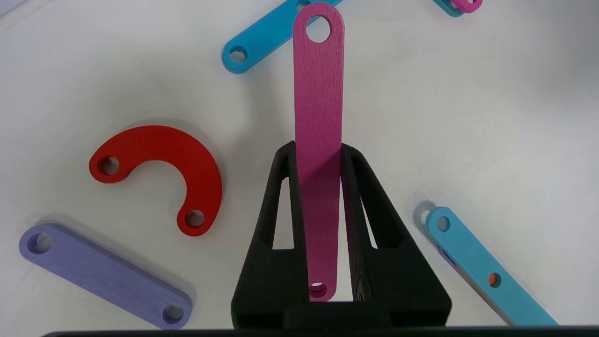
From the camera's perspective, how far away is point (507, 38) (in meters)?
0.222

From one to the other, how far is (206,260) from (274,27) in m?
0.138

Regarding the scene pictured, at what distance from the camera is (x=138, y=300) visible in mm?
149

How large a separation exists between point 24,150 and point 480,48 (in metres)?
0.289

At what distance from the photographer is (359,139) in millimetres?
190

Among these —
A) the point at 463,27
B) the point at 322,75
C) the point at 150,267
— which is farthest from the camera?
the point at 463,27

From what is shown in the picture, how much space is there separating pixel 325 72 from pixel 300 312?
8.1cm

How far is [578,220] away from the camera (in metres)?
0.218

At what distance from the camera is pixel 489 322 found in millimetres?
197

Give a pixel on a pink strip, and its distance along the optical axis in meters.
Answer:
(318,103), 0.113 meters

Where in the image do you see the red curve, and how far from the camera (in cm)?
[187, 159], 16.0 cm

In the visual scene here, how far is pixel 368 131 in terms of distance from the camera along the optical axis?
192 millimetres

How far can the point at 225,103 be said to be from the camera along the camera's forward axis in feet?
0.572

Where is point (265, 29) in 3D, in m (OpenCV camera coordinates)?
(-0.018, -0.080, 0.176)

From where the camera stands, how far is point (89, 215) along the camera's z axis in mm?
154

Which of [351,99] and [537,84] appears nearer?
[351,99]

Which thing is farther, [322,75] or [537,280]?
[537,280]

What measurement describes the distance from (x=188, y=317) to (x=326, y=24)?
0.188 m

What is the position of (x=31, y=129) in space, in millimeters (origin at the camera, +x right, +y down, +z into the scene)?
(-135, -19, 152)
